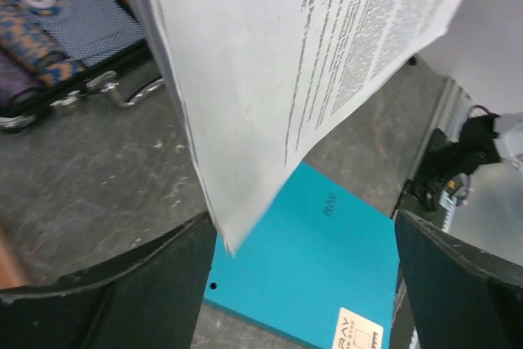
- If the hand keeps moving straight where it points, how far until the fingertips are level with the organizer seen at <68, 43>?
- 10in.
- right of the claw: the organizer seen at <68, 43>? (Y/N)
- N.
